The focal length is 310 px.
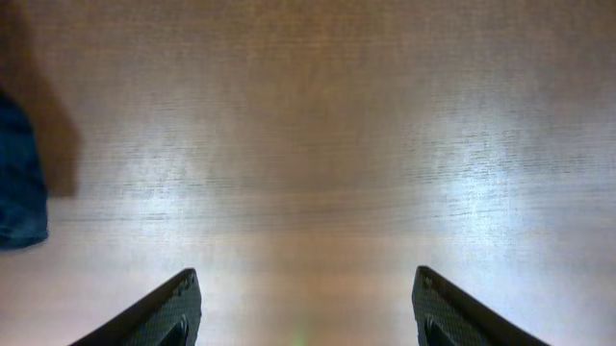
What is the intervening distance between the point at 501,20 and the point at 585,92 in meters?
0.058

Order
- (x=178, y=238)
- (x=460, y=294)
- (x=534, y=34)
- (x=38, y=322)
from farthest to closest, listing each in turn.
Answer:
1. (x=38, y=322)
2. (x=178, y=238)
3. (x=534, y=34)
4. (x=460, y=294)

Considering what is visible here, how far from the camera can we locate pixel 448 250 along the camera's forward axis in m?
0.213

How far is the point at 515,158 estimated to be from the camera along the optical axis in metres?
0.166

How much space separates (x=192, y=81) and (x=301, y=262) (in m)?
0.143

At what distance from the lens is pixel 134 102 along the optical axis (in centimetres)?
15.3

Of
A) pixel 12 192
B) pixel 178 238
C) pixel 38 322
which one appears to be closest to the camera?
pixel 12 192

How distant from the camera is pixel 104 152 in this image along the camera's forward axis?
0.563 feet

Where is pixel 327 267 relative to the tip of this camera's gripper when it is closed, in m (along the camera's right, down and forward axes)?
(0.014, 0.035, 0.134)

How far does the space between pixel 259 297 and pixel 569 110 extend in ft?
0.781

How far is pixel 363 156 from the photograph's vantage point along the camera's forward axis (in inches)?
6.62

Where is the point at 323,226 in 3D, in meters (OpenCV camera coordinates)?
(0.009, 0.034, 0.202)

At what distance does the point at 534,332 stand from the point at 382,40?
301 mm

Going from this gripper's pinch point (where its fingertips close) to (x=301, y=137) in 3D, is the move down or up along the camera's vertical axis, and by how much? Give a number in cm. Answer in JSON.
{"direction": "up", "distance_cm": 5.2}

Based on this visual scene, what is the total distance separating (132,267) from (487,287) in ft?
0.895

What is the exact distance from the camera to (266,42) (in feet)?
0.440

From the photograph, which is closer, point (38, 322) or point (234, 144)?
point (234, 144)

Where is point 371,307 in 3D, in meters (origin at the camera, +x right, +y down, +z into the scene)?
(0.051, 0.112, 0.260)

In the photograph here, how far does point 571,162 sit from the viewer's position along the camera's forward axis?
0.167 meters

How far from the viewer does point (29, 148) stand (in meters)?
0.165

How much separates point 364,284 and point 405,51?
17.5cm

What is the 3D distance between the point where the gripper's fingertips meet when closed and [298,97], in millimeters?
88

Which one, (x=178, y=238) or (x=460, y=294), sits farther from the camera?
(x=178, y=238)

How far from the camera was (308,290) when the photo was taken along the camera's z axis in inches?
9.77

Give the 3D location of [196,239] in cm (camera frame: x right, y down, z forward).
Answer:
(-7.7, 4.5, 21.4)

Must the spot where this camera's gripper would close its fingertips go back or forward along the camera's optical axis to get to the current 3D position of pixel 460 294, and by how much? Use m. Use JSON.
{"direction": "back", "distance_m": 0.022}

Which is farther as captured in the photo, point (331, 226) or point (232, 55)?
point (331, 226)
